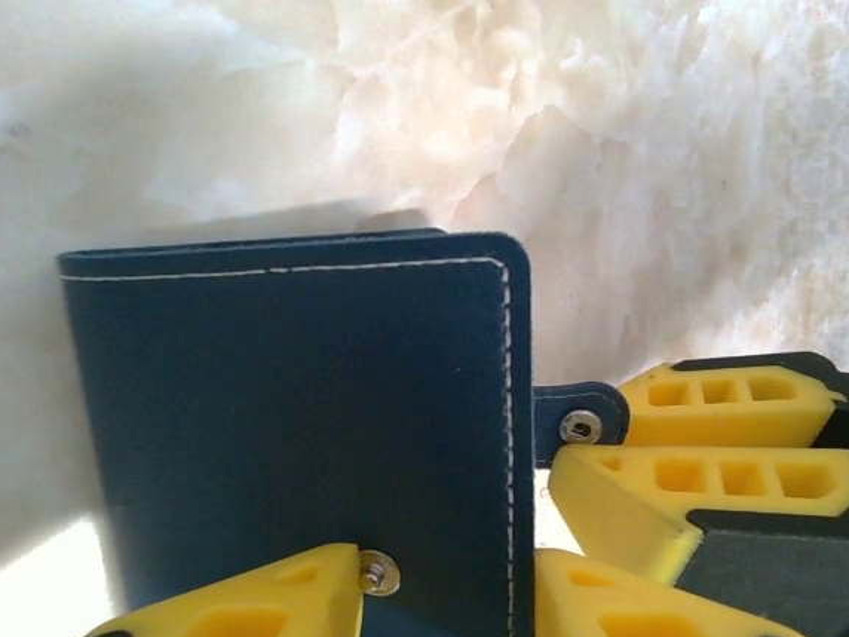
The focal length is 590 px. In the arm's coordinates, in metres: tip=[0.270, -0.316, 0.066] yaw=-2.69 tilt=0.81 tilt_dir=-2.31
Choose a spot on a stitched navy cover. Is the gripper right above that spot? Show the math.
Stitched navy cover: pixel (297, 394)
Spot straight below the gripper: (443, 574)
Offset right in the image: about -0.017 m
Offset up in the image: about 0.029 m
Image right, in the arm's axes = (cos(yaw), sin(yaw)) = (cos(-2.69), sin(-2.69)) = (-0.900, -0.436)
Image up, in the arm's axes = (-sin(yaw), cos(yaw)) = (0.436, -0.900)
Move = offset right * image right + offset up * image up = -0.017 * (-0.900, -0.436) + 0.029 * (0.436, -0.900) = (0.028, -0.019) m
Goal = tip + move = (0.270, -0.316) + (0.028, -0.019) = (0.298, -0.335) m
Length of the move = sqrt(0.028^2 + (-0.019)^2) = 0.034 m
Lined up (within 0.02 m)? 0.034 >= 0.02, so no
